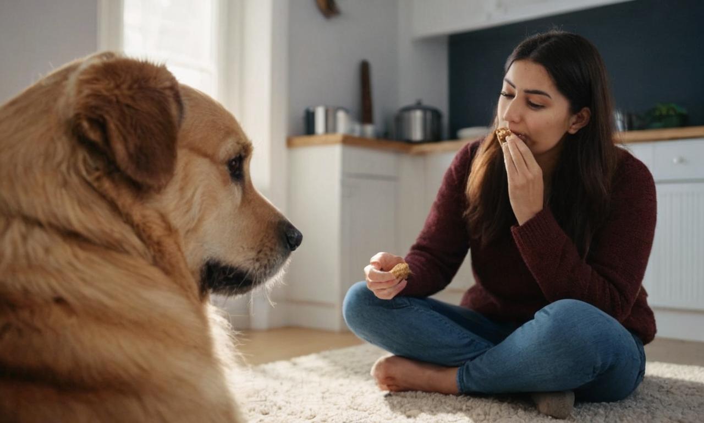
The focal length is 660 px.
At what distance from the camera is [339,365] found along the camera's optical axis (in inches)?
89.0

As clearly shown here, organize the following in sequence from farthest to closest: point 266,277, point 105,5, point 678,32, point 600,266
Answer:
point 678,32, point 105,5, point 600,266, point 266,277

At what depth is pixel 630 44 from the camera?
3.88 meters

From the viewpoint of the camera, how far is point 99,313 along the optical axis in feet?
2.71

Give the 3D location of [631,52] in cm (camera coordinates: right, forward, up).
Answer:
(164, 388, 94)

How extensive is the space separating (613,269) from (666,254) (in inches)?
73.8

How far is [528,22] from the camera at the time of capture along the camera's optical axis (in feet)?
13.8

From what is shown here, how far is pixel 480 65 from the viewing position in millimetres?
4488

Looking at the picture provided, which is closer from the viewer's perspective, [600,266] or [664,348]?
[600,266]

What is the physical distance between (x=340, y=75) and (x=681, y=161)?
192 cm

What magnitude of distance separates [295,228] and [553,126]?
733 mm

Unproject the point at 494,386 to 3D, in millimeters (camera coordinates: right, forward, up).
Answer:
(342, 1588, -420)

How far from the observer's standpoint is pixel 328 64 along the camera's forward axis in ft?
12.7

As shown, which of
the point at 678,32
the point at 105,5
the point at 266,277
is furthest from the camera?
the point at 678,32

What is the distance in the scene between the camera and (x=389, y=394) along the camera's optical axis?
1.76m

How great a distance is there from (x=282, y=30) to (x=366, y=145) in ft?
2.46

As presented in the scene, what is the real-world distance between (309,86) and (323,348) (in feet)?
5.35

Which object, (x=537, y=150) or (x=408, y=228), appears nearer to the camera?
(x=537, y=150)

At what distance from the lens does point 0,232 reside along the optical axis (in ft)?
2.58

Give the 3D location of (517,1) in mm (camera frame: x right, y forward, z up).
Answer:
(1005, 3998, 1272)

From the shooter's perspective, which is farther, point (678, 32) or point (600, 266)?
point (678, 32)

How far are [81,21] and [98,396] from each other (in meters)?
2.15

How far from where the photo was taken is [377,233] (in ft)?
12.0
